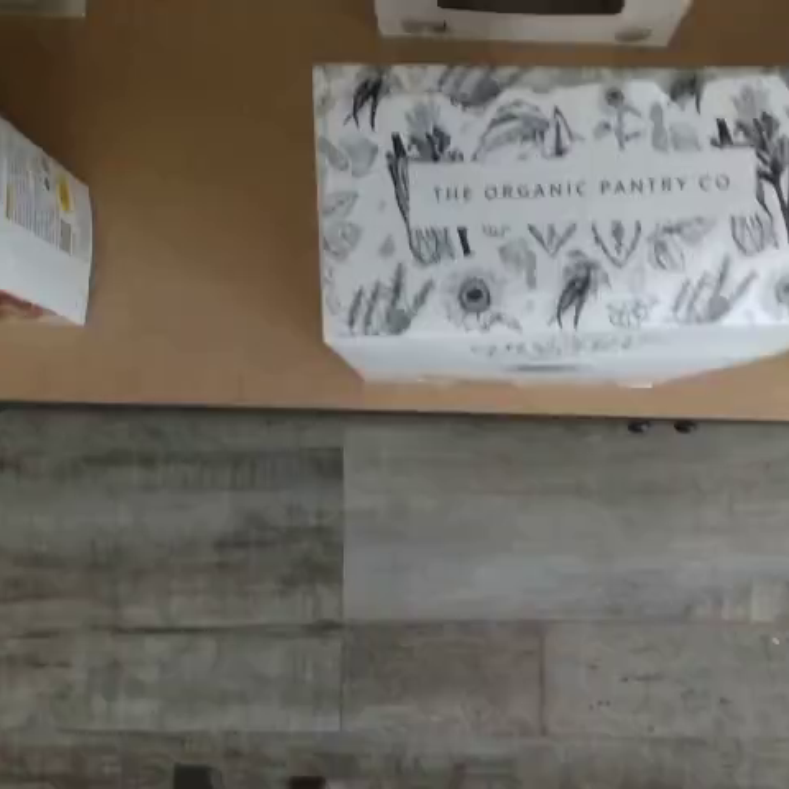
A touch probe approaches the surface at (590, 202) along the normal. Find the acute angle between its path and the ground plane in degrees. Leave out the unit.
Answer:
84
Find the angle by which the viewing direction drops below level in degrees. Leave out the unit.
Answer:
88
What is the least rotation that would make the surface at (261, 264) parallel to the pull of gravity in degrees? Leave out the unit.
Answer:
90
